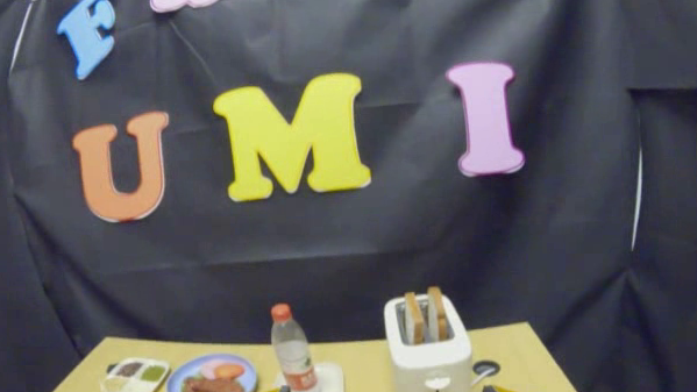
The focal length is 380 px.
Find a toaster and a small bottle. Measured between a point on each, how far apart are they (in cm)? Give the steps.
Toaster: at (428, 363), depth ≈ 49.3 cm
Small bottle: at (289, 340), depth ≈ 56.9 cm
Difference across the image ≈ 21.7 cm
Depth difference = 56.9 - 49.3 = 7.6 cm
Straight-line distance = sqrt(difference across the image^2 + depth difference^2) = sqrt(21.7^2 + 7.6^2) = 23.0 cm
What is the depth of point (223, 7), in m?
0.650
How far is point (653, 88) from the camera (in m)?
0.666
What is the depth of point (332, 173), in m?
0.811
